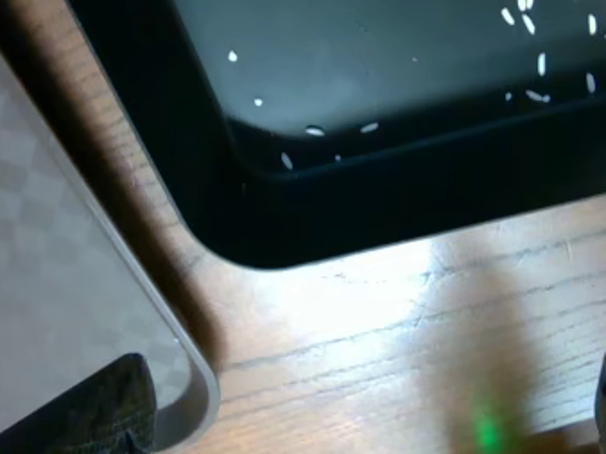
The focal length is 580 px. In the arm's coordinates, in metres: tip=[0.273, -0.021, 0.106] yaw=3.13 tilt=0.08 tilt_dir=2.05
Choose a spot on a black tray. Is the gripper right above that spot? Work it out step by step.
Black tray: at (352, 6)
Spot straight below the gripper: (353, 126)
Gap right in the image ~ 0.000 m
Gap up in the image ~ 0.040 m
Image right, in the arm's axes = (cos(yaw), sin(yaw)) = (cos(3.13), sin(3.13)) = (-1.000, 0.012)
Image up, in the arm's axes = (-sin(yaw), cos(yaw)) = (-0.012, -1.000)
Move = gap right * image right + gap up * image up = 0.000 * (-1.000, 0.012) + 0.040 * (-0.012, -1.000) = (0.000, -0.040) m
Goal = tip + move = (0.273, -0.021) + (0.000, -0.040) = (0.273, -0.061) m
Distance to move = sqrt(0.000**2 + (-0.040)**2) = 0.040 m
Lined up (within 0.02 m)? 0.040 >= 0.02, so no
